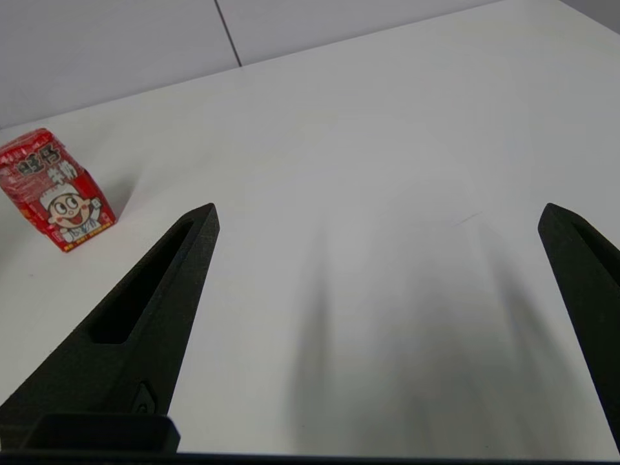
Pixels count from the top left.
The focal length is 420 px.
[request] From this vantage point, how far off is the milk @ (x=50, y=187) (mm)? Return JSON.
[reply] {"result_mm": 291}
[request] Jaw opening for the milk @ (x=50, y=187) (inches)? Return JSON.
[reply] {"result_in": 2.0}
